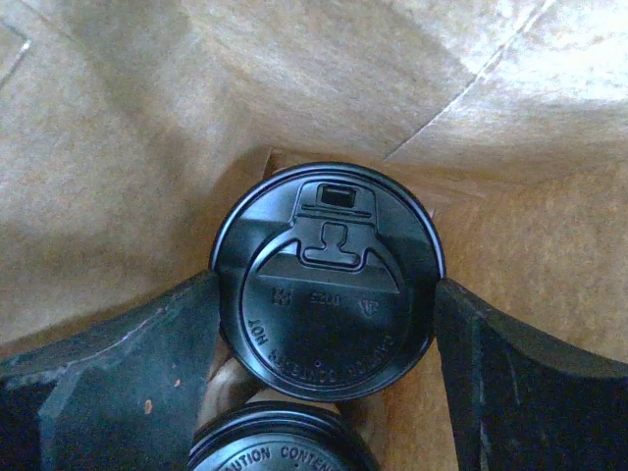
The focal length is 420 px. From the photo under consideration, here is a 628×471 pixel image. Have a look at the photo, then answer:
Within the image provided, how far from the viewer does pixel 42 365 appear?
0.242ft

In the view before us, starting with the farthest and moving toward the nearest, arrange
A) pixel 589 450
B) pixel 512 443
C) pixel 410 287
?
pixel 410 287 > pixel 512 443 > pixel 589 450

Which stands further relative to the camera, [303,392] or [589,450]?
[303,392]

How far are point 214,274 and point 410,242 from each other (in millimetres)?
65

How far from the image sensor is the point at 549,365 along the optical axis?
0.065m

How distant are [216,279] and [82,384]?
2.66 inches

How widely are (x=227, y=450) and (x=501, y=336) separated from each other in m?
0.129

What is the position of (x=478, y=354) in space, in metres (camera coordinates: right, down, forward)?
(0.038, 0.028, 0.095)

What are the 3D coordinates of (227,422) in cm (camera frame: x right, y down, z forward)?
(-3.5, 7.6, 17.5)

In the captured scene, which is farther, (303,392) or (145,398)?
(303,392)

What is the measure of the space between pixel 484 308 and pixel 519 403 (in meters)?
0.037

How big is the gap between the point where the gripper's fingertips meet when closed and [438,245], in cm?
4.1

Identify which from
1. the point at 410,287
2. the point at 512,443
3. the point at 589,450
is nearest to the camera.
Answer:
the point at 589,450

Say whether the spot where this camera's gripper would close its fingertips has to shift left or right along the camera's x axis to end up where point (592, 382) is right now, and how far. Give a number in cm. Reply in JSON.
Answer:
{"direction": "right", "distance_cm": 3.0}

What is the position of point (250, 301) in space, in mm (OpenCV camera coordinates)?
(-21, 22, 141)

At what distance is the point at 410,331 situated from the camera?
139 mm

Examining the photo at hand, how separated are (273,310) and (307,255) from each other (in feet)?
0.070

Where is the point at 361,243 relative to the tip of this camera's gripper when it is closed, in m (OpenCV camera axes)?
(0.011, -0.014, -0.009)

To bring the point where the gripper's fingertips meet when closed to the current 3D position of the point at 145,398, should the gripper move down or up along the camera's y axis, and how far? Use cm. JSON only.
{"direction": "down", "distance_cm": 1.9}

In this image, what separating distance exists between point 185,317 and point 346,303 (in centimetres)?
5.1

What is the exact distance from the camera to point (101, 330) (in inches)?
3.83

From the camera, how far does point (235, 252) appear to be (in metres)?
0.140

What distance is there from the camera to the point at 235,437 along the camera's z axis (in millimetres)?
171

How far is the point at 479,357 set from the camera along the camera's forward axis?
94 millimetres

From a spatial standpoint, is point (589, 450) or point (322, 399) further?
point (322, 399)

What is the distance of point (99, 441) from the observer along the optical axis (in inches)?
3.09

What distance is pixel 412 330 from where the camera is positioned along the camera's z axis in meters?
0.139
